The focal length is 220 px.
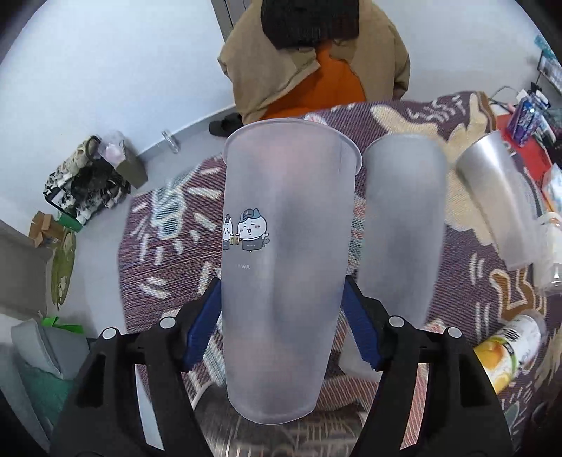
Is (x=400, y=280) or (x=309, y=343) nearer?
(x=309, y=343)

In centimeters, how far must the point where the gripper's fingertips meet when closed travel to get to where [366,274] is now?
5.8

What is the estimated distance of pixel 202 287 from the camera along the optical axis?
192 mm

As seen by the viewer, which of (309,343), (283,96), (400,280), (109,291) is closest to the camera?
(309,343)

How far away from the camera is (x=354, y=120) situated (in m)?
0.215

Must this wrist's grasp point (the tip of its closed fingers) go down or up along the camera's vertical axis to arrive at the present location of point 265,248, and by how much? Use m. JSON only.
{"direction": "up", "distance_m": 0.024}

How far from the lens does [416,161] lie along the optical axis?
0.138 meters

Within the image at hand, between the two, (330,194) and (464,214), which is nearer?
(330,194)

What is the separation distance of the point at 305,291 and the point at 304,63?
2.300 feet

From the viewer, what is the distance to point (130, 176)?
1209 mm

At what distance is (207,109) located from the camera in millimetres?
1283

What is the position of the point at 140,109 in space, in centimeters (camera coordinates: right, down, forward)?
(-90.9, -74.7, 103.0)

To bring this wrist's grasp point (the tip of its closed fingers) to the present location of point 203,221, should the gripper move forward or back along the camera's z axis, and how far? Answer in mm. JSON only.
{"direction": "forward", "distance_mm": 70}

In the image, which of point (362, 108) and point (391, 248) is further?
point (362, 108)

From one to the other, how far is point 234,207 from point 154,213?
14.5cm

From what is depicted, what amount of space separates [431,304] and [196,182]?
0.264 meters

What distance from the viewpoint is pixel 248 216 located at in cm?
10.1

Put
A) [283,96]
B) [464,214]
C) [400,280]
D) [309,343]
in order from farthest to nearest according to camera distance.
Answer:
[283,96] > [464,214] > [400,280] > [309,343]

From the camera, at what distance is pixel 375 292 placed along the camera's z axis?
128 mm

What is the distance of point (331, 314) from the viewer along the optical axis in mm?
104

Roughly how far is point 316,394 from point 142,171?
1.647 metres

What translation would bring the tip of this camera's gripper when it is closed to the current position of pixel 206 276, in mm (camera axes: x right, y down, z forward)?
(-71, 15, 64)

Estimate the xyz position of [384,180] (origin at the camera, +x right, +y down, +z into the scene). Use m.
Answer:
(0.078, -0.034, 0.148)

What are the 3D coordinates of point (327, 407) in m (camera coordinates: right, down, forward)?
(0.041, 0.161, 0.137)

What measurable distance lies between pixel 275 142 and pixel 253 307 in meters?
0.079

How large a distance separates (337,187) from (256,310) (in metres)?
0.071

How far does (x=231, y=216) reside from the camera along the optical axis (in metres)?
0.107
